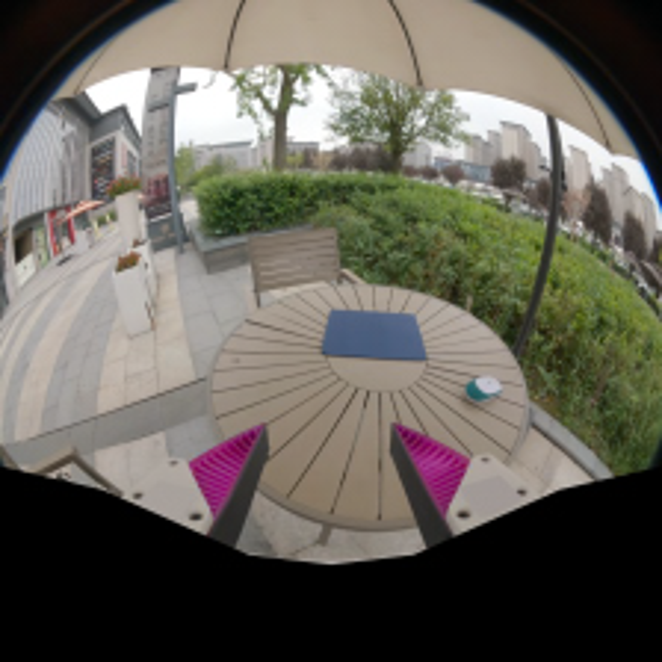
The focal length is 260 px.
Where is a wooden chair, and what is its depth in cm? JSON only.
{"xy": [294, 261], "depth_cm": 130.0}
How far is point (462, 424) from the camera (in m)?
0.43
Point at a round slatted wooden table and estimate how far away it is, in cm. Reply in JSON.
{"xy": [341, 415], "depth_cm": 47.0}
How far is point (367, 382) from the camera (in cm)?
53.9
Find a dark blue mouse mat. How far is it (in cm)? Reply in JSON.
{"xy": [373, 338], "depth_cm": 66.8}
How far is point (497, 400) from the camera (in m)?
0.47
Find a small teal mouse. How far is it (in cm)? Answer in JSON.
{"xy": [483, 388], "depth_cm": 46.5}
